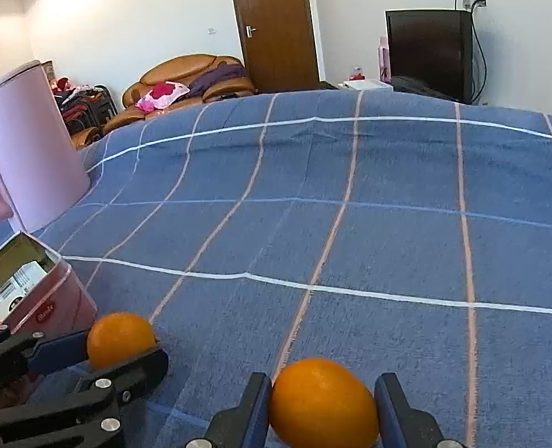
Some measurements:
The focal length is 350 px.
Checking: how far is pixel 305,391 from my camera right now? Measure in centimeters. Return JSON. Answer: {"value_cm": 9.8}
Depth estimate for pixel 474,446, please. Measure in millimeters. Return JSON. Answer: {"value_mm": 95}
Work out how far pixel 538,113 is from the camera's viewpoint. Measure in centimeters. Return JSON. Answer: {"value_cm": 23.8}
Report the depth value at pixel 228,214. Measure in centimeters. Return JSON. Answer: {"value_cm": 28.1}
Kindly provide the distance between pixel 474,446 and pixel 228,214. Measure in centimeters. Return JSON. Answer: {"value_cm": 23.6}
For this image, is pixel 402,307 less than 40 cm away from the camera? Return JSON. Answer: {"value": true}
